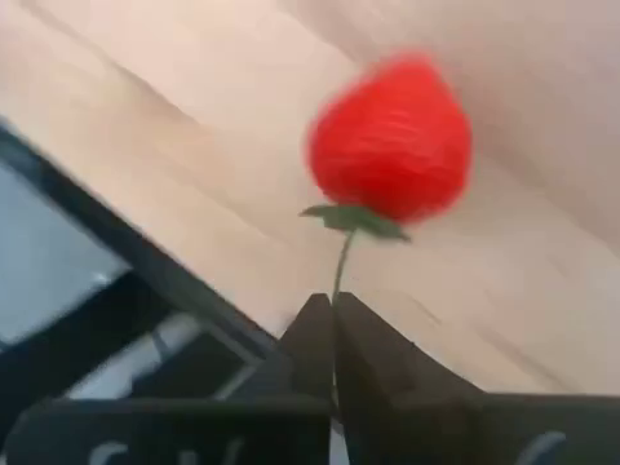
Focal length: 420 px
Need depth of the surface at (231, 171) from the camera. Round it. Don't use digits. -> Sixteen centimetres.
Give me the depth of the surface at (567, 288). Round it. Don't use digits. -> Fourteen centimetres.
What's the range from the camera to the surface at (561, 438)? Round it. Don't use digits. -> Four centimetres.
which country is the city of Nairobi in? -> Kenya
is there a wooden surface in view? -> Yes, a light wood surface fills much of the picture.
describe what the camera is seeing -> A blurry close-up of a red strawberry-like object with green leaves and a thin stem over a light wooden surface, with dark gripper parts at the bottom.
Let me know the depth of the strawberry at (392, 136). Round it. Don't use digits. -> Eleven centimetres.
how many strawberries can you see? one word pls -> One
